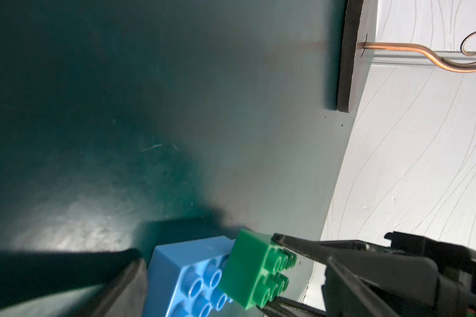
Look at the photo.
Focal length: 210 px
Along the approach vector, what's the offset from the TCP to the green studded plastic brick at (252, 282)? 9 millimeters
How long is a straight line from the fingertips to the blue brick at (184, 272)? 23 millimeters
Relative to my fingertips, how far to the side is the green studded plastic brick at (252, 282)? right: 8 millimeters
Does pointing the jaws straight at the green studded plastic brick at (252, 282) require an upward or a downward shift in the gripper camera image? down
